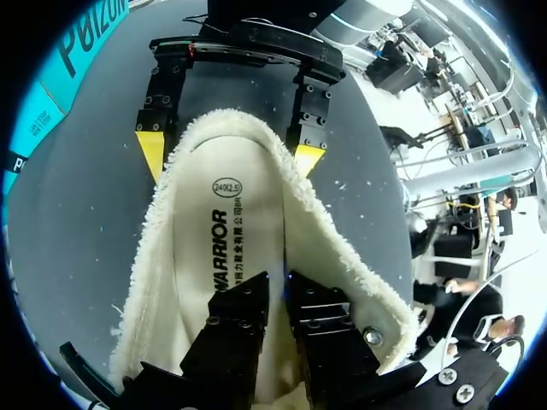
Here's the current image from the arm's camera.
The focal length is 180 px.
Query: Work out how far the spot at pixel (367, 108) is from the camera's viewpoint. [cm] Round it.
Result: 21 centimetres
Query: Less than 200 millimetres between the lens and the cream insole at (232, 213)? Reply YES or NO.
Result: YES
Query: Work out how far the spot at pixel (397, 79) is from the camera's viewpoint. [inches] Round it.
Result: 45 inches
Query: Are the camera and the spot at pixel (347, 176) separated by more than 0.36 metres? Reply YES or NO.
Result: NO
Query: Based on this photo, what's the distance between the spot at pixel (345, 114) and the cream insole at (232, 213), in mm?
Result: 180 millimetres
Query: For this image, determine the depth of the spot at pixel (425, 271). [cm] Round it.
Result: 133 centimetres
